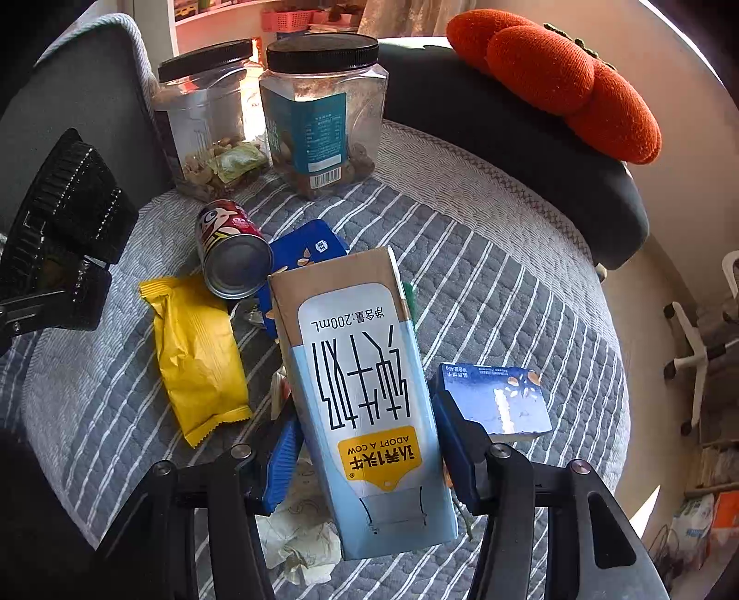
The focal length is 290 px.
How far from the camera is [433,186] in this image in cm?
27.7

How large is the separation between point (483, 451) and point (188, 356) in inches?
6.91

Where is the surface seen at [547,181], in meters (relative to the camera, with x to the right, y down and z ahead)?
(0.233, -0.190, 0.289)

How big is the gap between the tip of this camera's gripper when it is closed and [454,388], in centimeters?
7.7

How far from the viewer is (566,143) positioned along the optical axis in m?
0.24

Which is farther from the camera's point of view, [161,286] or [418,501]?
[161,286]

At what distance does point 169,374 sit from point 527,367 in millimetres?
282

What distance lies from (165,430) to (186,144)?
26.6 centimetres

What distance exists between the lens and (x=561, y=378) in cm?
22.5

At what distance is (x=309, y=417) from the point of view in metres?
0.09

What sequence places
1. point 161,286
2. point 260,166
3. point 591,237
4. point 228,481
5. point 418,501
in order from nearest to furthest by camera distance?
point 228,481
point 418,501
point 161,286
point 260,166
point 591,237

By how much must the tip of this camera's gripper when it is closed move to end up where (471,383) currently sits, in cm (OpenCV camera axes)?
(6.9, 0.5, 5.7)

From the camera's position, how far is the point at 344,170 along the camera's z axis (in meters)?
0.24

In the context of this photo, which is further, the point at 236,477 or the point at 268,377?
the point at 268,377

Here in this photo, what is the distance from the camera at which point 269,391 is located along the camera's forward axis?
190 millimetres

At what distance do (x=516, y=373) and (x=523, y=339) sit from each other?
0.157 ft

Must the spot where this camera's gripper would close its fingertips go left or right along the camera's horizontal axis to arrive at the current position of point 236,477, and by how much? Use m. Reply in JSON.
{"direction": "left", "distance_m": 0.039}

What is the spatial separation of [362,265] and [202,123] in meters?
0.27

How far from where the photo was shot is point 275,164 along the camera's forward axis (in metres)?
0.24

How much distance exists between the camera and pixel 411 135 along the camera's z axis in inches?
12.12

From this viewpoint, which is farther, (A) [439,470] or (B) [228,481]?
(A) [439,470]

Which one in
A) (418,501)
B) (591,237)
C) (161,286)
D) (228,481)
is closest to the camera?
(228,481)

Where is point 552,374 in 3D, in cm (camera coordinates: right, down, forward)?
(17.0, 4.7, 22.6)

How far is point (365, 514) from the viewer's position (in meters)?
0.09

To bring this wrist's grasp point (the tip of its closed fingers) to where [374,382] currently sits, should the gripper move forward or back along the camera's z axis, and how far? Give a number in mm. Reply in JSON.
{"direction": "back", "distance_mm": 37}

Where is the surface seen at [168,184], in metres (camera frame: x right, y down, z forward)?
(-0.236, -0.163, 0.240)

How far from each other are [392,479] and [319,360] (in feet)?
0.16
